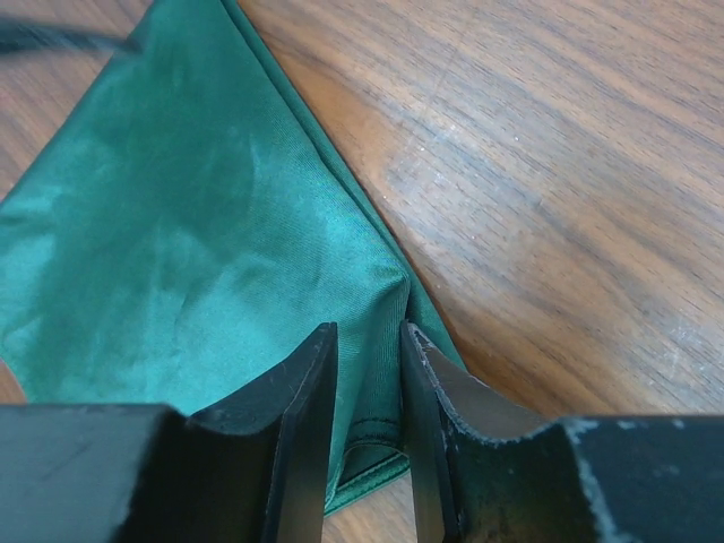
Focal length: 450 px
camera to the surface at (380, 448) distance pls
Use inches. 6.4 in
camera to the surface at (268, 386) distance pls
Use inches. 3.5 in
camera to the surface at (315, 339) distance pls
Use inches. 4.9 in
